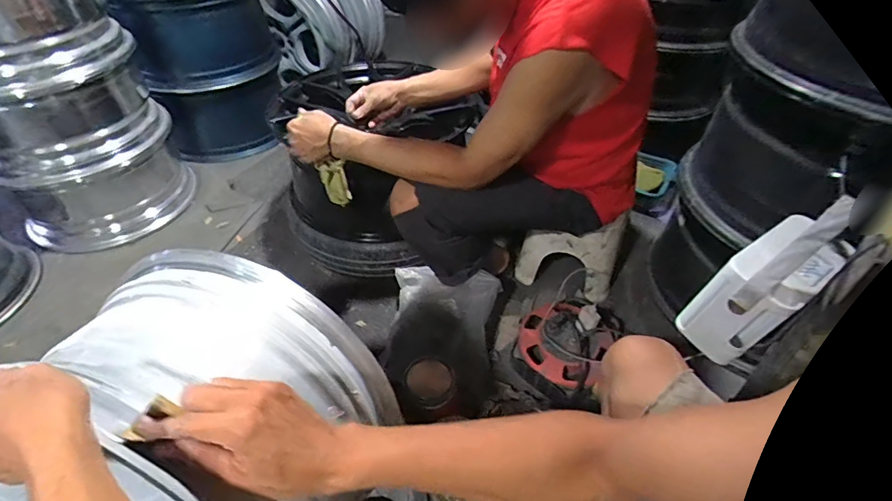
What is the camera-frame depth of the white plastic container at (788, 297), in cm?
66.5
